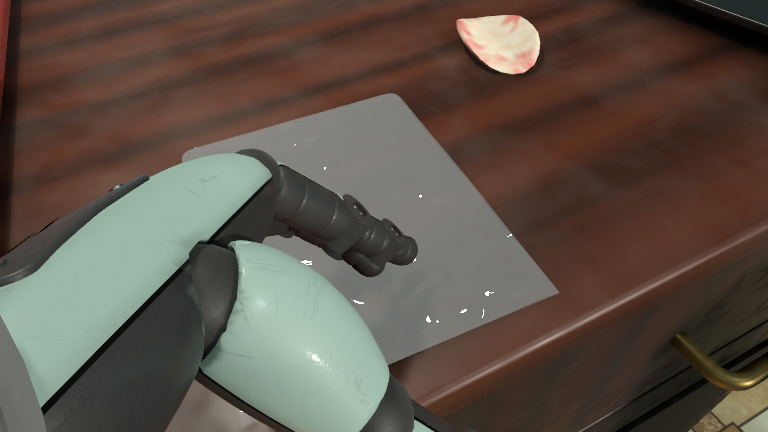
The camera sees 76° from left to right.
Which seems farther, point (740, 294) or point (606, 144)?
point (740, 294)

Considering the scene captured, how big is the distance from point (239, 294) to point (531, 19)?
31.5cm

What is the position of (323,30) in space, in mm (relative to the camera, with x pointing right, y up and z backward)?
(-41, 125, -334)

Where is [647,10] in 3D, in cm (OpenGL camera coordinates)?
(17.5, 13.7, -33.0)

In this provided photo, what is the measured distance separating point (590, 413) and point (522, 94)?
7.97 inches

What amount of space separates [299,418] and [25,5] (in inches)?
17.77

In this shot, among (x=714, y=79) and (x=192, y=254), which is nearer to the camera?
(x=192, y=254)

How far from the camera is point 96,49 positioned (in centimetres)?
33.1

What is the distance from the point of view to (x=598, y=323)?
182 mm

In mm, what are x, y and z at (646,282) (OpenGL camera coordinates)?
(98, -25, -185)

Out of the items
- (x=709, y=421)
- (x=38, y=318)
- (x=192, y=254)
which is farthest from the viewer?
(x=709, y=421)

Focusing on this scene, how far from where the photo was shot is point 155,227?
7.4 cm

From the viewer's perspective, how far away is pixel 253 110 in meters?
0.27

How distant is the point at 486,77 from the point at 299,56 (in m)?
0.12

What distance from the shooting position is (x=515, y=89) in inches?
10.81

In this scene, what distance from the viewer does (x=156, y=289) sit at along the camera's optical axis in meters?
0.07

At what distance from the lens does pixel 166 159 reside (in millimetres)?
248

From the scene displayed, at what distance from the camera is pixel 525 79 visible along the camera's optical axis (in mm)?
281

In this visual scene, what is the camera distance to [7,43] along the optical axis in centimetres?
34.4

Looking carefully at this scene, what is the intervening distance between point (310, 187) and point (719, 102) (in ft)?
0.78

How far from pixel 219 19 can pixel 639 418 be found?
457mm

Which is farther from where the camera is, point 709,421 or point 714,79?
point 709,421

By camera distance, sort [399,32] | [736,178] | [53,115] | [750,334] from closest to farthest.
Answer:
[736,178], [53,115], [399,32], [750,334]
